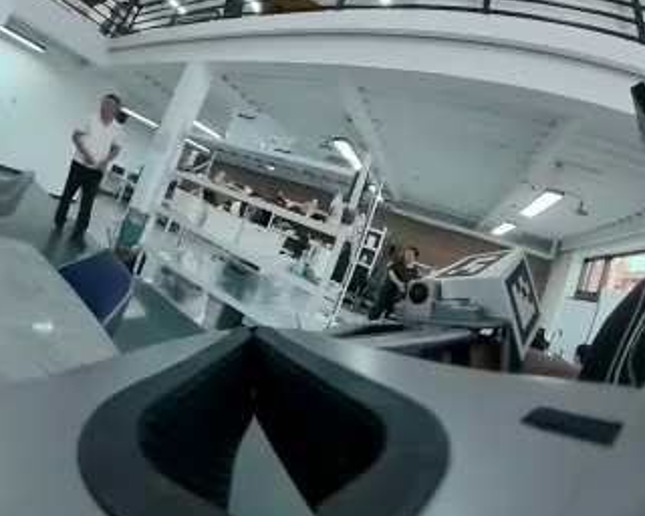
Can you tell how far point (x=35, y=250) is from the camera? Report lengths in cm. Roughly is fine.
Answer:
67 centimetres
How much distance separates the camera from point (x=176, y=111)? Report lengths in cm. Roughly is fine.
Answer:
272 centimetres
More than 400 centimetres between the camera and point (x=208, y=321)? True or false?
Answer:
False
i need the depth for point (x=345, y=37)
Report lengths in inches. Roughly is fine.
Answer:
84 inches
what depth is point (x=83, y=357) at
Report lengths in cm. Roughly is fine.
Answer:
46 centimetres
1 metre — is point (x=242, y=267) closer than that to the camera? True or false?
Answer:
False
